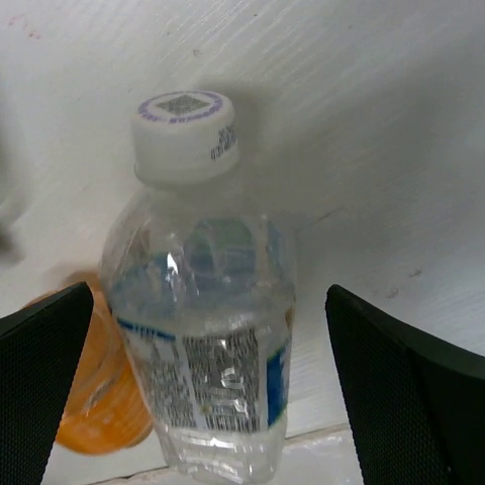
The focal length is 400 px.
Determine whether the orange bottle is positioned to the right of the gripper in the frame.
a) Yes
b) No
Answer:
b) No
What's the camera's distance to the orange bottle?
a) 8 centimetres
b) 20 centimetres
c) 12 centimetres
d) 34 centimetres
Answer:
b) 20 centimetres
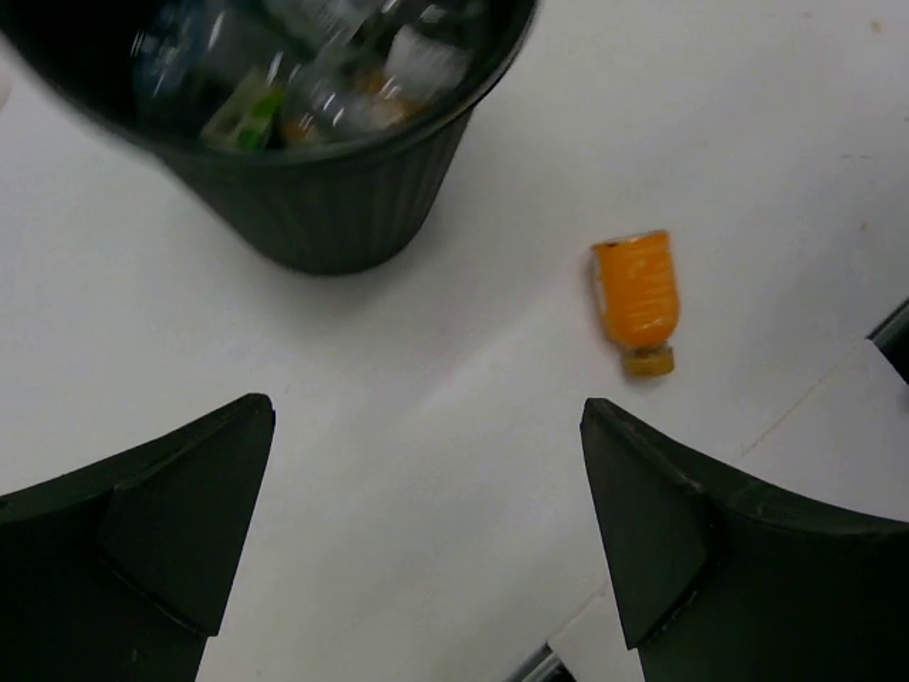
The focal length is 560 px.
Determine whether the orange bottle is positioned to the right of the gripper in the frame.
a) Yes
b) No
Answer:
a) Yes
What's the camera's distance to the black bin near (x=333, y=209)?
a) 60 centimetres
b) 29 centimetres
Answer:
b) 29 centimetres
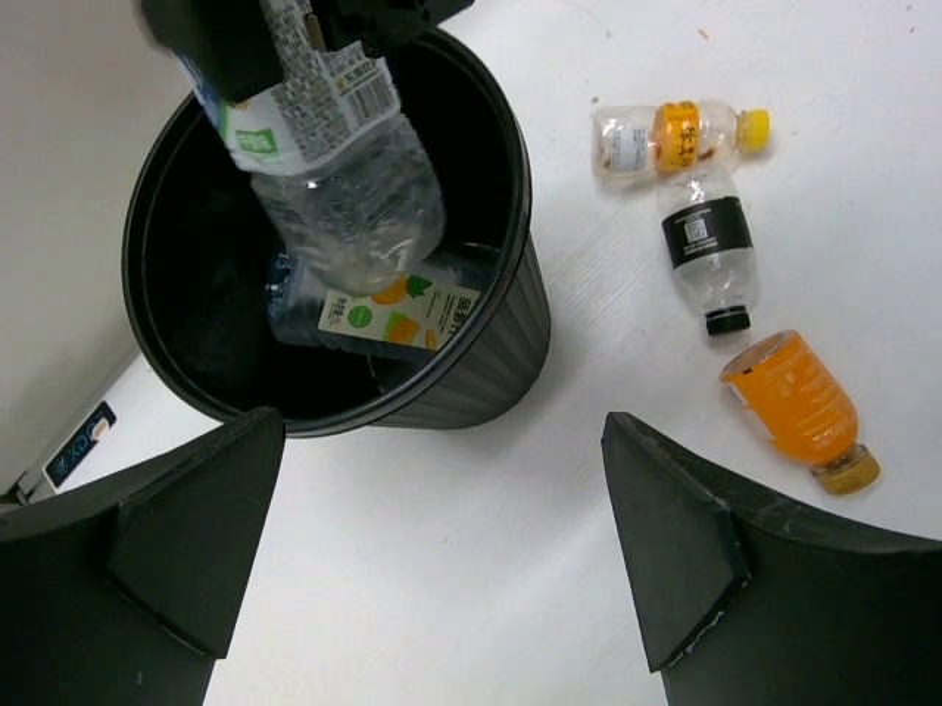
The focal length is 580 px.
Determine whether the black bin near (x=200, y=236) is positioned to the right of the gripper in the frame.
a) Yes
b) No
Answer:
b) No
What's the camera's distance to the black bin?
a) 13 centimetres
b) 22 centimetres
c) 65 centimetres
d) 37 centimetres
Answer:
d) 37 centimetres
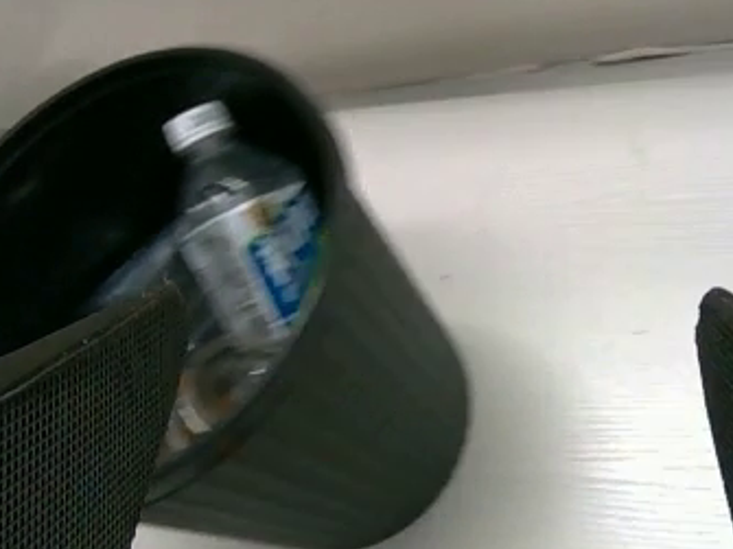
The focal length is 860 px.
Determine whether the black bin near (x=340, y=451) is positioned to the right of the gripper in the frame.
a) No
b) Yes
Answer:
a) No
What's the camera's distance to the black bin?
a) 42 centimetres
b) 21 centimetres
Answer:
a) 42 centimetres
